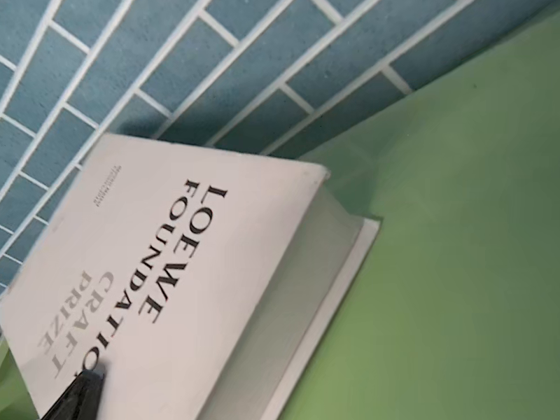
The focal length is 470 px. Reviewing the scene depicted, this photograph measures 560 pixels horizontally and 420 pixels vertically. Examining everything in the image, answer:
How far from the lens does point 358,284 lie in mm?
233

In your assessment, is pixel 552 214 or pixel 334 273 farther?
pixel 334 273

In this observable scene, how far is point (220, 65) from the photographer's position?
37.0cm

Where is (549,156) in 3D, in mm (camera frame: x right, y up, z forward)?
(98, 19, 198)

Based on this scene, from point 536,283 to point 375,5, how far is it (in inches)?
8.59

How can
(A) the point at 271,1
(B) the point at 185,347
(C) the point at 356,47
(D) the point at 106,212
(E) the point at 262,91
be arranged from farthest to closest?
(E) the point at 262,91 → (C) the point at 356,47 → (A) the point at 271,1 → (D) the point at 106,212 → (B) the point at 185,347

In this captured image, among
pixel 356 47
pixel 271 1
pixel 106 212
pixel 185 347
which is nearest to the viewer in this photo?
pixel 185 347

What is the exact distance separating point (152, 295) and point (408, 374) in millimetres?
127

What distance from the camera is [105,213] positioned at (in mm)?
305

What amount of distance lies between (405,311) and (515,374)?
0.049m

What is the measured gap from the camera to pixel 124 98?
1.311 feet

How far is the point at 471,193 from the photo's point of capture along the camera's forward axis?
214mm

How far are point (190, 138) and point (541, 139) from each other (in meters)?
0.293

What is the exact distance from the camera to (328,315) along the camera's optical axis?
0.230 m

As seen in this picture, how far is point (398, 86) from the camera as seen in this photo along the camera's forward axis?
37.5cm

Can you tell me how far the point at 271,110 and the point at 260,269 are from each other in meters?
0.217

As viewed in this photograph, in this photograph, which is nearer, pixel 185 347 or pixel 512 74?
pixel 185 347

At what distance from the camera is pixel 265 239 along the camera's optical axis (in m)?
0.214

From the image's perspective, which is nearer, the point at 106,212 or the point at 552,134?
the point at 552,134

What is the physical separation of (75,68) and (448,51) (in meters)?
0.288

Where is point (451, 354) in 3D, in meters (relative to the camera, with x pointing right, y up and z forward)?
(0.059, -0.049, 0.182)

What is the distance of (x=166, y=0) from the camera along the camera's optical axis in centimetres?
33.4

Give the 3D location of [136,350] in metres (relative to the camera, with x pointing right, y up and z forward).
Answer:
(-0.072, -0.066, 0.228)
